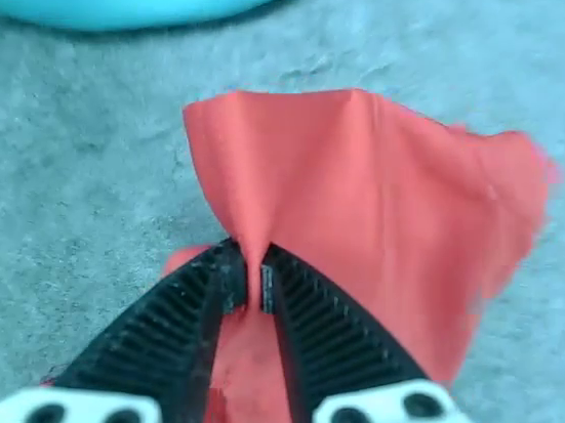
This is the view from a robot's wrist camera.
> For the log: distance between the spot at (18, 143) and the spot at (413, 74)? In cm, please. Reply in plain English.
Just about 17.6cm.
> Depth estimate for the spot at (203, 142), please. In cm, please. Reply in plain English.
The spot at (203, 142) sits about 13.9cm away.
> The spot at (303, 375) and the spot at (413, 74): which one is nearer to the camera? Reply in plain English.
The spot at (303, 375) sits closer.
